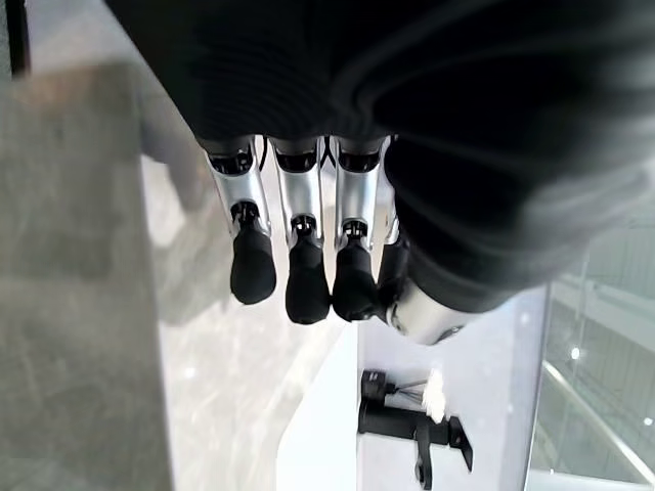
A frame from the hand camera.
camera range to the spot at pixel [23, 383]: 6.5 in
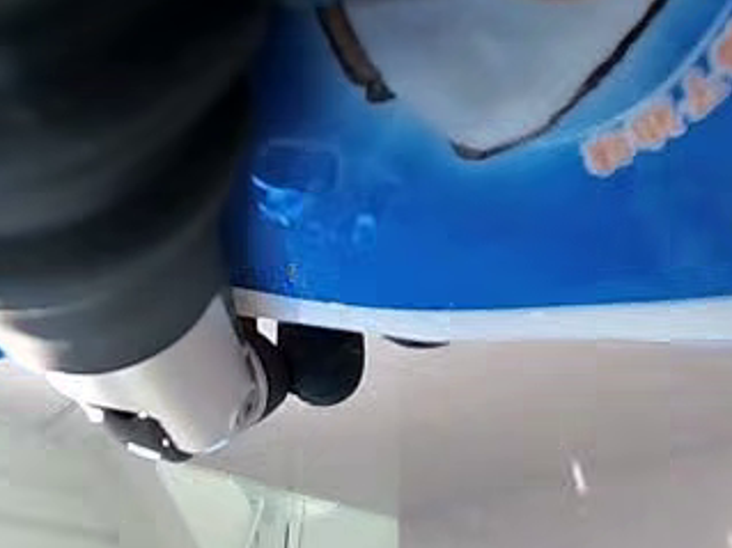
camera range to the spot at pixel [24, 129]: 2.7 in
